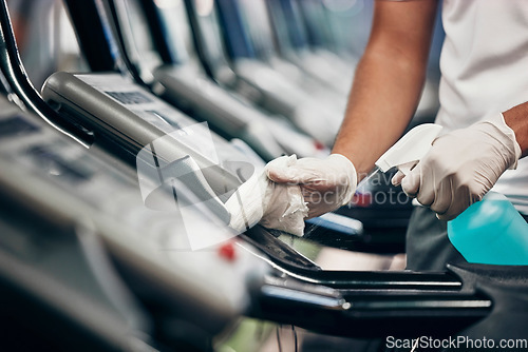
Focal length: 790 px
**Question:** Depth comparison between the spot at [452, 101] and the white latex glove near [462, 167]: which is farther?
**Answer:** spot at [452, 101]

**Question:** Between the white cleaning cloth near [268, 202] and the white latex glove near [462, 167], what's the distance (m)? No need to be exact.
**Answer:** 0.25

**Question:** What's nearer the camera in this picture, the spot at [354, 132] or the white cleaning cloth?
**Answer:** white cleaning cloth

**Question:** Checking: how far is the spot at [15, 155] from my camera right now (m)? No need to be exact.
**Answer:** 0.84

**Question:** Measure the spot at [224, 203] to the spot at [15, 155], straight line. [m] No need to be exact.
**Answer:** 0.27

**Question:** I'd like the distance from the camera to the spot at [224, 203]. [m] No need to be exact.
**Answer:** 1.00

